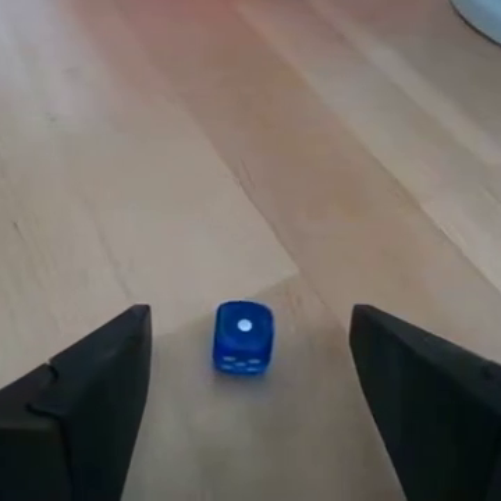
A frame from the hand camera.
What's the depth to the tiny blue cube seen at (242, 326)? Use cm. Round it. Just the number. 11
